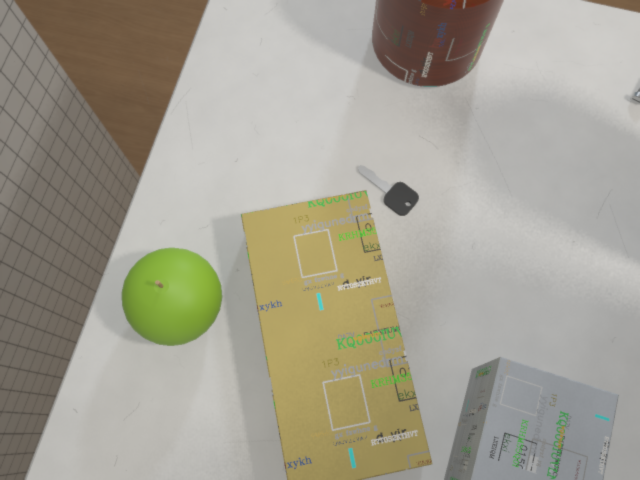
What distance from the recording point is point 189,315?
0.377m

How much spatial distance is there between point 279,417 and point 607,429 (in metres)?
0.184

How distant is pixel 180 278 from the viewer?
1.238 feet

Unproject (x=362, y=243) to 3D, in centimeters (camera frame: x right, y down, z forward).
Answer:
(2.8, 0.2, 40.5)

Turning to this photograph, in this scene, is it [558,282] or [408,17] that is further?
[558,282]

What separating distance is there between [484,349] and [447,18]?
0.219 m

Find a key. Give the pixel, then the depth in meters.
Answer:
[393, 193], 0.451 meters

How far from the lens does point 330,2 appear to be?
1.653 feet

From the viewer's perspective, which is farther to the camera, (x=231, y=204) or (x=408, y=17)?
(x=231, y=204)

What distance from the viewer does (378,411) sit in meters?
0.374

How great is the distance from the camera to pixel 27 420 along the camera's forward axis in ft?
3.511

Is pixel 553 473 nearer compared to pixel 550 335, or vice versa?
pixel 553 473

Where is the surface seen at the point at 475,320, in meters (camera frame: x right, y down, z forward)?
(0.107, 0.055, 0.426)

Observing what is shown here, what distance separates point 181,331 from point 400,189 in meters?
0.185

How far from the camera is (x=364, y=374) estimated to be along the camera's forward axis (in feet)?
1.247

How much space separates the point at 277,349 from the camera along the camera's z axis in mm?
385

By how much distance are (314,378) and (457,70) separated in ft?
0.812

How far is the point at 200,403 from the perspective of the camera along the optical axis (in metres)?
0.411
